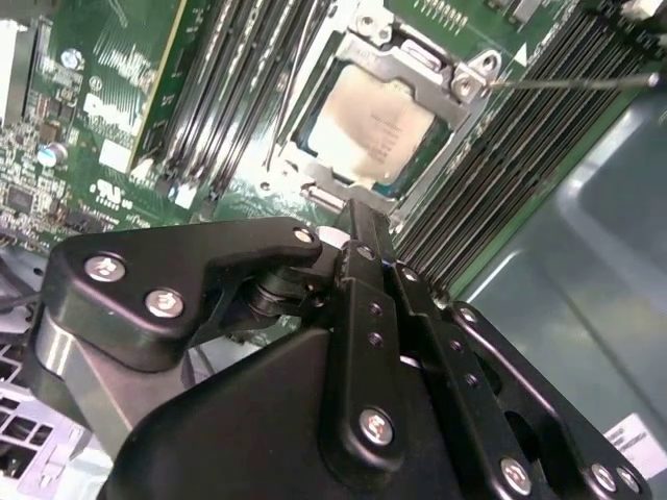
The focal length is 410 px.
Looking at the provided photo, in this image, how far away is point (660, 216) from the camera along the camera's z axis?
14.6 cm

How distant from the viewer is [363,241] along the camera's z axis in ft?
0.455

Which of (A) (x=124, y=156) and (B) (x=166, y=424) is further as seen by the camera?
(A) (x=124, y=156)

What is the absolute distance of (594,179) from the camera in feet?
0.597

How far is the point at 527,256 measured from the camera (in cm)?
19.6

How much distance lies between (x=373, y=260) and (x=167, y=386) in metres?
0.076

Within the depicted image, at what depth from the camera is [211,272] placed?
3.42 inches

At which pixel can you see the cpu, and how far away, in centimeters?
(375,129), 17.5 centimeters

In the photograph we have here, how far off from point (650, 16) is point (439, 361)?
0.149 meters

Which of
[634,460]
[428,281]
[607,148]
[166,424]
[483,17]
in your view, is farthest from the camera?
[428,281]

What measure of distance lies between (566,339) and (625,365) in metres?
0.026

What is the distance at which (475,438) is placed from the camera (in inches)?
2.79

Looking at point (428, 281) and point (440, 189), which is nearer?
point (440, 189)

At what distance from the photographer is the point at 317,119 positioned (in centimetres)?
17.6

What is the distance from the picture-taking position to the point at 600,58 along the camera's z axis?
0.164 metres

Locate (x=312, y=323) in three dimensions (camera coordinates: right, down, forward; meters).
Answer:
(-0.005, 0.020, 0.110)

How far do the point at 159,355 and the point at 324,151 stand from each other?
129mm

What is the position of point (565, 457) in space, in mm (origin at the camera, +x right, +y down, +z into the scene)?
(49, 44, 86)
